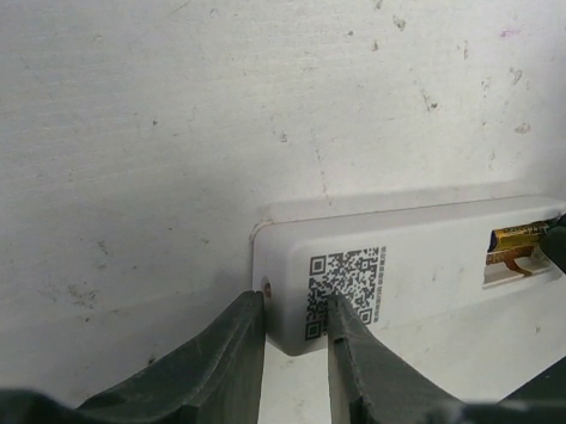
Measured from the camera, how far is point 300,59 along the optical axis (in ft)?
0.469

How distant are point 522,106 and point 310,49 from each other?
0.106m

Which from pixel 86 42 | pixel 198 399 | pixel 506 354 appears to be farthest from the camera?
pixel 506 354

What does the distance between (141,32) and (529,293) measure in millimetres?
222

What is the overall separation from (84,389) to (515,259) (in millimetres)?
161

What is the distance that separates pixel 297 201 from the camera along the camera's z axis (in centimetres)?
15.7

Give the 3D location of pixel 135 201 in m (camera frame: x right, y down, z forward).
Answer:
(-0.036, -0.002, 0.130)

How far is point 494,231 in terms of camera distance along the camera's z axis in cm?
18.6

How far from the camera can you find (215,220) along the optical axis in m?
0.144

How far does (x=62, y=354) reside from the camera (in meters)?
0.132

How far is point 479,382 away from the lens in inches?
10.03

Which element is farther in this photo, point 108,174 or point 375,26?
point 375,26

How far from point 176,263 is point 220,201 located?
0.068 feet

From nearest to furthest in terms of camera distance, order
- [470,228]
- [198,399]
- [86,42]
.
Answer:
[198,399]
[86,42]
[470,228]

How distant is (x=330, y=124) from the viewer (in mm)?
155

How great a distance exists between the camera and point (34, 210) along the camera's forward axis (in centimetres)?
11.9

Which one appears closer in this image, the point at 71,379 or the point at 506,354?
the point at 71,379

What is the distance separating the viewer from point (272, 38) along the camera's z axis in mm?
137

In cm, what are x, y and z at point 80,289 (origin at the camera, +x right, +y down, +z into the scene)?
(-5.0, 1.9, 12.9)

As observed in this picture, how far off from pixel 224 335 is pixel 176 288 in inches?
1.67

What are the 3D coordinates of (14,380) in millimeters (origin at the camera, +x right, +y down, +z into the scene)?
(-65, 41, 127)

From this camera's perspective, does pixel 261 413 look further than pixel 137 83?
Yes
